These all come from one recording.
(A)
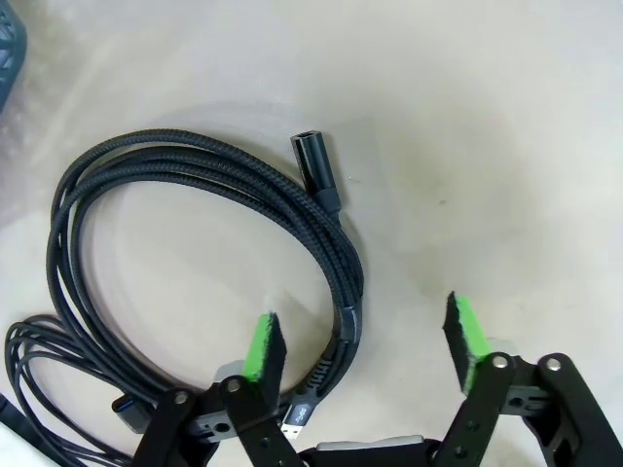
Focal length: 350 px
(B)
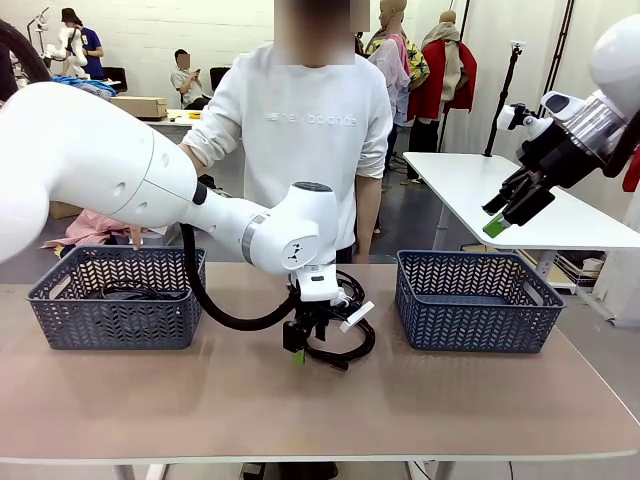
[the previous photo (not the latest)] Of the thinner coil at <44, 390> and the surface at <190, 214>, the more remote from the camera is the thinner coil at <44, 390>.
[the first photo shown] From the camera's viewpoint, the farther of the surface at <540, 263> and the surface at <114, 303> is the surface at <114, 303>.
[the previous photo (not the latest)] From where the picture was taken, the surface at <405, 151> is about fourteen centimetres away.
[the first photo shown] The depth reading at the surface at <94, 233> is sixteen centimetres.
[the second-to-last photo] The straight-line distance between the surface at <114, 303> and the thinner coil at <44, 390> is seventeen centimetres.
